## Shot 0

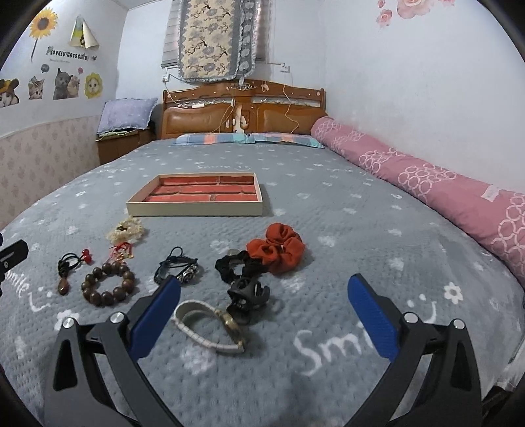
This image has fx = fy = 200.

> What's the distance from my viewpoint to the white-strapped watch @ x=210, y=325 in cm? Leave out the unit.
19.9
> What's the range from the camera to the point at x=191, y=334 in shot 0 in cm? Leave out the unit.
16.6
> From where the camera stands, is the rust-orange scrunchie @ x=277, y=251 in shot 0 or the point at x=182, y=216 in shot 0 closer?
rust-orange scrunchie @ x=277, y=251 in shot 0
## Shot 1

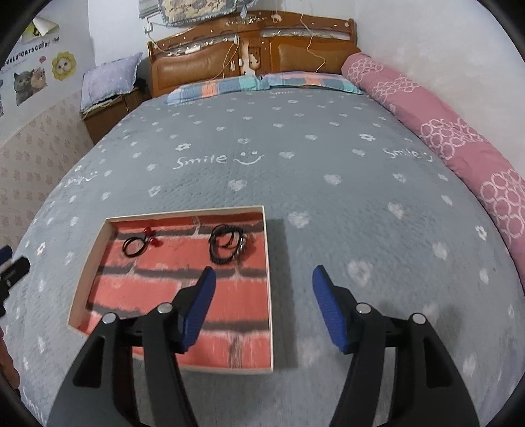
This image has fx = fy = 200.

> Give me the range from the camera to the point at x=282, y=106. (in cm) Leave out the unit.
79.7
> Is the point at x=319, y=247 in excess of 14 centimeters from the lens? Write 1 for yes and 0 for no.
1
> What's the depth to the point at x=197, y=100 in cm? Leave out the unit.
102.1
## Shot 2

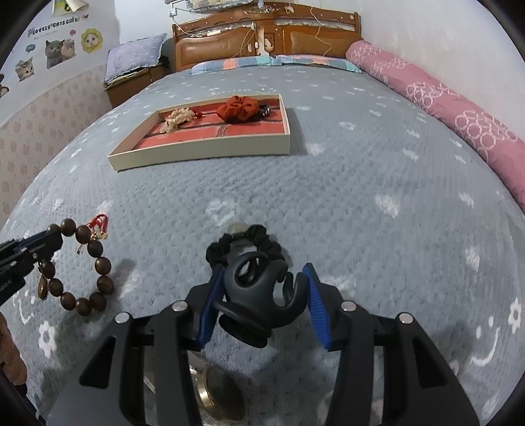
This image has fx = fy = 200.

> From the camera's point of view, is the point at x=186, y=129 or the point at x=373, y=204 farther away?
point at x=186, y=129
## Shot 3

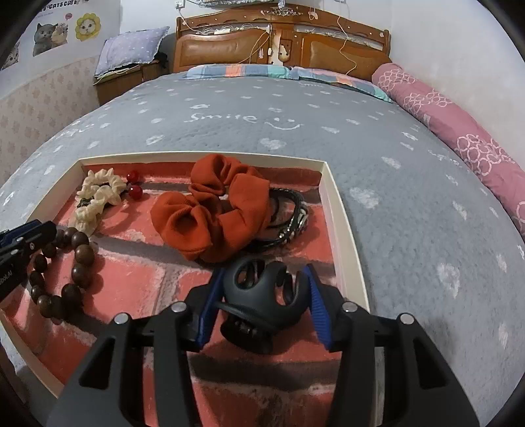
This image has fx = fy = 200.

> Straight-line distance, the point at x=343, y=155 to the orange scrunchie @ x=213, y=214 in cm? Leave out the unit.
23.9
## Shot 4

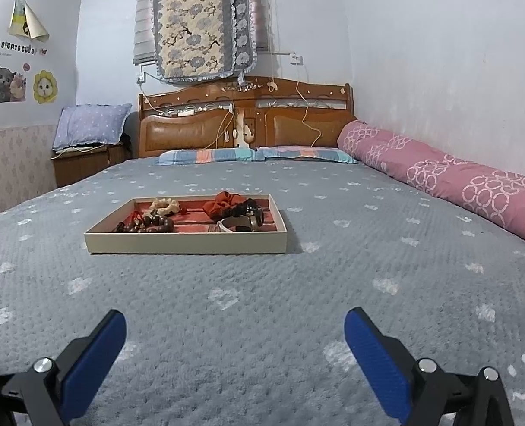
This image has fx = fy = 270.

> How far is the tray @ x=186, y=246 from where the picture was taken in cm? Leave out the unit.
38.0
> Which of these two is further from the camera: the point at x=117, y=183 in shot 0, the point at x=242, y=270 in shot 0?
point at x=117, y=183 in shot 0
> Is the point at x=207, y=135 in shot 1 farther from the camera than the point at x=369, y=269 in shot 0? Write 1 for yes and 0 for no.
1
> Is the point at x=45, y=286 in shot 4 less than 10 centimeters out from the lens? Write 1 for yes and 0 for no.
0
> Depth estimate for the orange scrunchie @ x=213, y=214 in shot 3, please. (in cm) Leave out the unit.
13.0
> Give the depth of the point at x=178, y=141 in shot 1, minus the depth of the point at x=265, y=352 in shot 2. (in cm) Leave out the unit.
50.1
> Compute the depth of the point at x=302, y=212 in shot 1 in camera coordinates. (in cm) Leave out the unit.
35.5
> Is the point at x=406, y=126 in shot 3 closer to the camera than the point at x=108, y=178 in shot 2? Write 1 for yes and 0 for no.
0
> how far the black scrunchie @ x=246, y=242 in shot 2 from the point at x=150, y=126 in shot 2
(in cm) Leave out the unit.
43.0
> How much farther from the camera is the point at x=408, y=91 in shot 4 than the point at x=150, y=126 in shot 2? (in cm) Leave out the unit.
83.8
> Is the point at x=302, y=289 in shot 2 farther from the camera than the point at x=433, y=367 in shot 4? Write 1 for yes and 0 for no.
1
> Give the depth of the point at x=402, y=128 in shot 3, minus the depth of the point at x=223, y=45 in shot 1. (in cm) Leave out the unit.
-66.8
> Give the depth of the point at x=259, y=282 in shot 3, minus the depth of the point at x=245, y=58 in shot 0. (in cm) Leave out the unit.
-150.1
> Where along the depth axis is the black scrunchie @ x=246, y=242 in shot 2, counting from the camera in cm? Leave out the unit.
19.2
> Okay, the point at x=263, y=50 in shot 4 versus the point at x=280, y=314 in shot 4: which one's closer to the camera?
point at x=280, y=314 in shot 4
